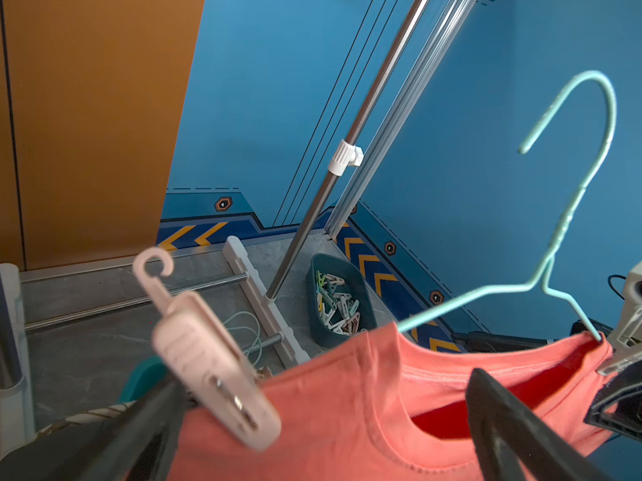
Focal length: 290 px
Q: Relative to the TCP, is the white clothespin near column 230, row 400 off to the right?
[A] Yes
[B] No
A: [B] No
